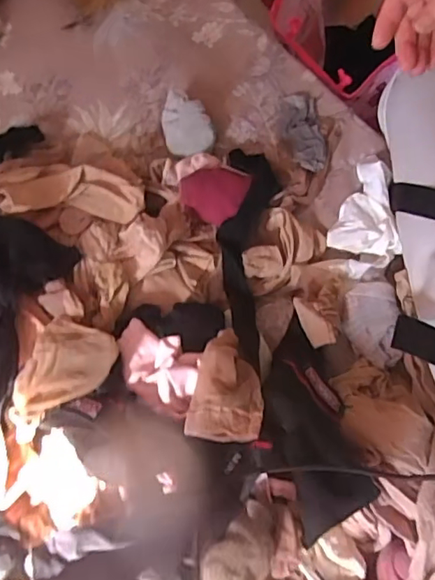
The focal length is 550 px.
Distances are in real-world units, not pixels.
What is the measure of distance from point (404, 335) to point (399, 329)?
1.3cm

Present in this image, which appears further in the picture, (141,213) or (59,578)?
(141,213)

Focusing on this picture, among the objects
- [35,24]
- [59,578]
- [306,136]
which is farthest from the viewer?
[35,24]

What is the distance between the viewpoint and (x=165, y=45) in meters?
0.704

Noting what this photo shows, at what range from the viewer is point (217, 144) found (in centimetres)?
64.7

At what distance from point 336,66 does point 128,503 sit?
1.004 m

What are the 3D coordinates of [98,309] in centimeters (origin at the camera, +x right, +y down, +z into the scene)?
(-10.8, 1.5, 53.3)

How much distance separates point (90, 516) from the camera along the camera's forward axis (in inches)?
19.41

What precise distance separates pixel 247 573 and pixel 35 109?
56.8 centimetres

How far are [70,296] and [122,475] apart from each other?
0.536ft

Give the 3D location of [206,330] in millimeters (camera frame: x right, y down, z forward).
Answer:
(-7, 36, 525)

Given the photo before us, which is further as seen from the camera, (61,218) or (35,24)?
(35,24)

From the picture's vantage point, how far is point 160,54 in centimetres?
70.5

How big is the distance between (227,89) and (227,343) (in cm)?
36.1

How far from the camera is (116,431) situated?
0.478 meters

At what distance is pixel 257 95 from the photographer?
672 mm

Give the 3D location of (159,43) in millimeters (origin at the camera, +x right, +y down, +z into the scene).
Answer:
(-73, -323, 703)

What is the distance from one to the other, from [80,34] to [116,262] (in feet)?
1.131

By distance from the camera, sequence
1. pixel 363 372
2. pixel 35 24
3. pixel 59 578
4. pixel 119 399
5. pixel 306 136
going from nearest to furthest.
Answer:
1. pixel 59 578
2. pixel 119 399
3. pixel 363 372
4. pixel 306 136
5. pixel 35 24

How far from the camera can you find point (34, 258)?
1.734 ft

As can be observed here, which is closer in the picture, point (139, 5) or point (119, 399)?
point (119, 399)

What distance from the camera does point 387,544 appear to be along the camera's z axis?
0.522 m

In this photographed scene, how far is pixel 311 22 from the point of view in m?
0.814
